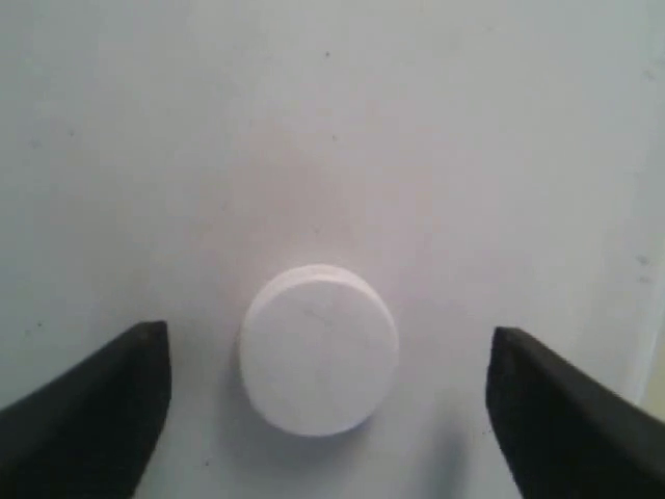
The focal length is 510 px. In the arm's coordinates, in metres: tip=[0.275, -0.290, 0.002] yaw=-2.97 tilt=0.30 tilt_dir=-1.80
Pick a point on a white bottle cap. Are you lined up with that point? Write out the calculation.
White bottle cap: pixel (319, 352)
Spot straight below the gripper: (335, 356)
Offset right in the picture ≈ -0.004 m
Offset up in the picture ≈ 0.002 m
Picture right, in the arm's axes = (cos(yaw), sin(yaw)) = (cos(-2.97), sin(-2.97)) = (-0.985, -0.171)
Picture up, in the arm's axes = (-sin(yaw), cos(yaw)) = (0.171, -0.985)
Move = offset right · picture right + offset up · picture up = -0.004 · (-0.985, -0.171) + 0.002 · (0.171, -0.985) = (0.004, -0.001) m
Target = tip + move = (0.275, -0.290) + (0.004, -0.001) = (0.279, -0.291) m
Distance to move = √(0.004² + (-0.001)²) = 0.004 m
Lined up (within 0.02 m)? 0.004 < 0.02, so yes
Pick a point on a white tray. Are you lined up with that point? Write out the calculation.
White tray: pixel (313, 125)
Spot straight below the gripper: (335, 356)
Offset right in the picture ≈ -0.004 m
Offset up in the picture ≈ 0.057 m
Picture right, in the arm's axes = (cos(yaw), sin(yaw)) = (cos(-2.97), sin(-2.97)) = (-0.985, -0.171)
Picture up, in the arm's axes = (-sin(yaw), cos(yaw)) = (0.171, -0.985)
Move = offset right · picture right + offset up · picture up = -0.004 · (-0.985, -0.171) + 0.057 · (0.171, -0.985) = (0.014, -0.055) m
Target = tip + move = (0.275, -0.290) + (0.014, -0.055) = (0.289, -0.345) m
Distance to move = √(0.014² + (-0.055)²) = 0.057 m
Lined up (within 0.02 m)? 0.057 ≥ 0.02, so no
